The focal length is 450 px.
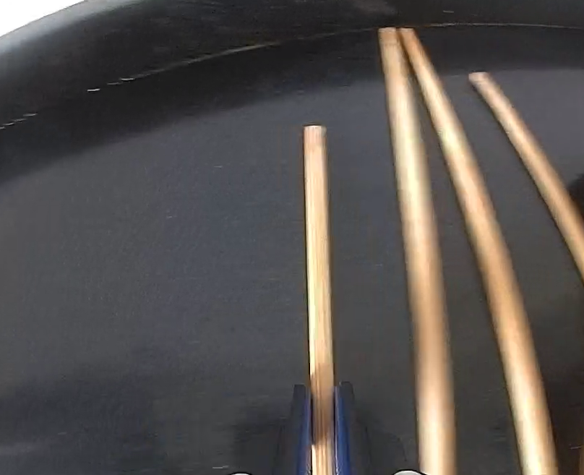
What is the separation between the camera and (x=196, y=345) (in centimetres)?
13.7

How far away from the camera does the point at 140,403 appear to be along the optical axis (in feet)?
0.419

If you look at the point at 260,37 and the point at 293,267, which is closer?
the point at 293,267

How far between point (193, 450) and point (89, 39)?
169 mm

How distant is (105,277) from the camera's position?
0.148 m

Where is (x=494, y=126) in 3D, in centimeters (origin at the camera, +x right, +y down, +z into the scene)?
(8.7, -5.1, 17.7)

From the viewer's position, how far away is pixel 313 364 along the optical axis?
0.126 m

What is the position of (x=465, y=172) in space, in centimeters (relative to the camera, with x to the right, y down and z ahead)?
(6.6, -2.6, 16.0)

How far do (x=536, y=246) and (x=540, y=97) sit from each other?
92 mm

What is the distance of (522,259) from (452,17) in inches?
5.59

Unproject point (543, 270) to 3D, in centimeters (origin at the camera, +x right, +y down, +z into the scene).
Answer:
(9.0, 1.0, 14.2)

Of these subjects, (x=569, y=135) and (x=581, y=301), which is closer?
(x=581, y=301)

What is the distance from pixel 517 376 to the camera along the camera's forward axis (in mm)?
125

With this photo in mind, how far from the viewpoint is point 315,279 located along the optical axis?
0.460 ft

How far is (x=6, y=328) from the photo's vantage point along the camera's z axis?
14.0 cm

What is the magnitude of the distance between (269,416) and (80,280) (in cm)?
8.3

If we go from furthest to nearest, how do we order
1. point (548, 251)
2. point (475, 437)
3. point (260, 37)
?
point (260, 37)
point (548, 251)
point (475, 437)

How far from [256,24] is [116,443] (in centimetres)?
18.0

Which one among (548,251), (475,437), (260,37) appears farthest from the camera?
(260,37)

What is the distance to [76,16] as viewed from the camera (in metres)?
0.156

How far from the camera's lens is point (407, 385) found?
0.126 metres

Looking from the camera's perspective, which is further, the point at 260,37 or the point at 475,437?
the point at 260,37

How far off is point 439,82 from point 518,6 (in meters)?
0.085
